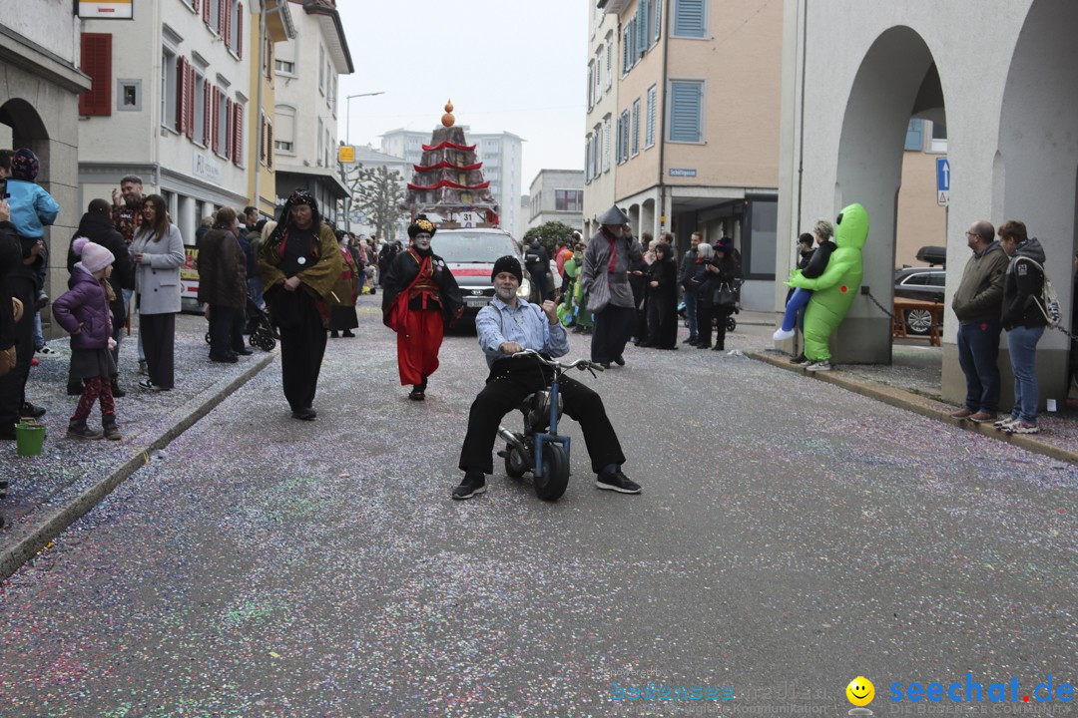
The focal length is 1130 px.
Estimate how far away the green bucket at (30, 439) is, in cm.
717.6
